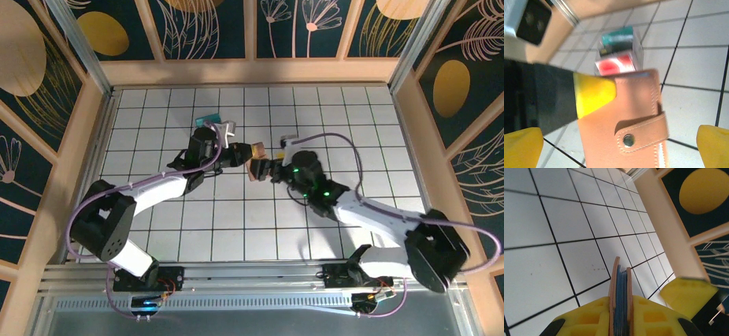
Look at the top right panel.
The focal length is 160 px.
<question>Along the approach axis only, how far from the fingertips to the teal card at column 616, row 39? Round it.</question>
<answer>about 31 centimeters</answer>
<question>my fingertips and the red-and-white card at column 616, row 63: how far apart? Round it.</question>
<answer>about 26 centimeters</answer>
